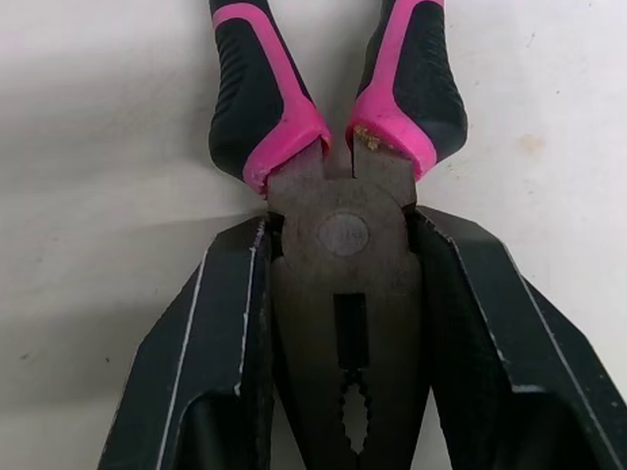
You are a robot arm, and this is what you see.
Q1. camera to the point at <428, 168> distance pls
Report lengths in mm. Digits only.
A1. 95

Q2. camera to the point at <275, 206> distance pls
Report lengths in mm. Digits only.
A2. 89

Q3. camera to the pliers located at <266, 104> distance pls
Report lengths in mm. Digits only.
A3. 95

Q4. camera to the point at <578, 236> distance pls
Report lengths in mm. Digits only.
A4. 111

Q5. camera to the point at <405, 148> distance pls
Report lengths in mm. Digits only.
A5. 92

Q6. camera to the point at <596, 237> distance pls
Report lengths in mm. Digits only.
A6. 111

